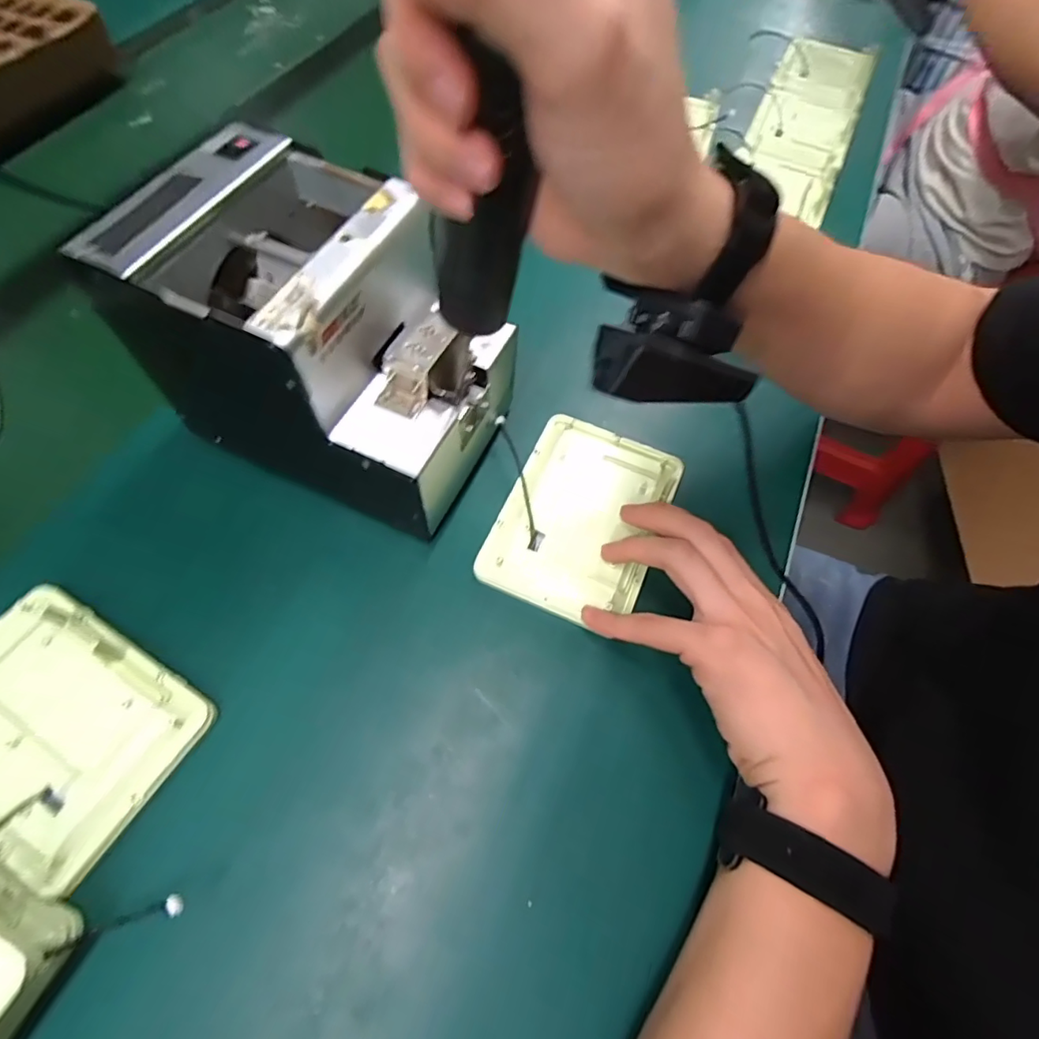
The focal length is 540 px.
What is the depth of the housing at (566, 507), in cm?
34.8
